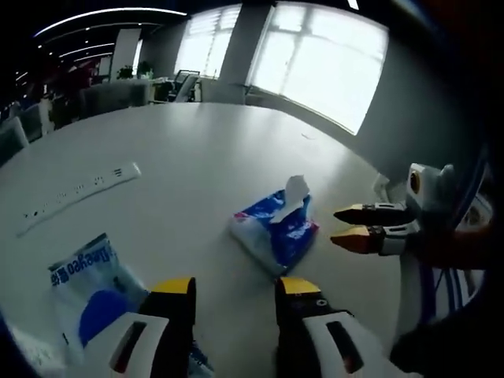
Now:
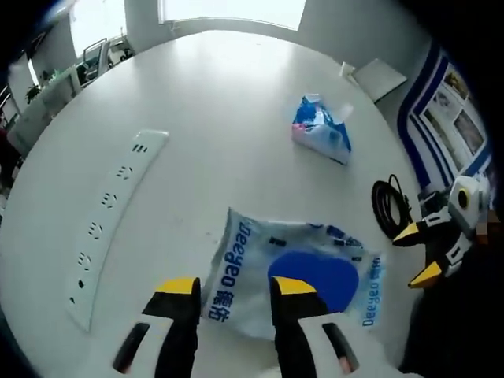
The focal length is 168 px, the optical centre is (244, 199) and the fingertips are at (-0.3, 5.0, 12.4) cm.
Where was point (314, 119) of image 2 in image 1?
[268, 214]
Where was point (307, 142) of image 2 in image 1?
[236, 232]
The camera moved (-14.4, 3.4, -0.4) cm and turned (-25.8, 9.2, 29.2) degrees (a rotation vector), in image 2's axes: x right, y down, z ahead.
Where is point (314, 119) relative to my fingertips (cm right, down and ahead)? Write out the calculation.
Same point in image 1: (268, 214)
Lens distortion: too large to triangulate
Depth ≈ 22.0 cm
Right of the camera ≈ 10.9 cm
Down from the camera ≈ -12.4 cm
From the fingertips = (right, down, depth) - fingertips = (10.9, -12.4, 22.0) - (-0.3, 5.0, 12.4) = (11.2, -17.4, 9.6) cm
Would closing now pinch that exact spot? no
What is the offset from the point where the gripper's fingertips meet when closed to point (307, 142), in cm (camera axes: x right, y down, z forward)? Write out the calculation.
Same point in image 1: (236, 232)
Lens distortion: too large to triangulate
Depth ≈ 23.2 cm
Right of the camera ≈ 9.7 cm
Down from the camera ≈ -8.8 cm
From the fingertips = (right, down, depth) - fingertips = (9.7, -8.8, 23.2) - (-0.3, 5.0, 12.4) = (10.0, -13.8, 10.8) cm
Would closing now pinch that exact spot? no
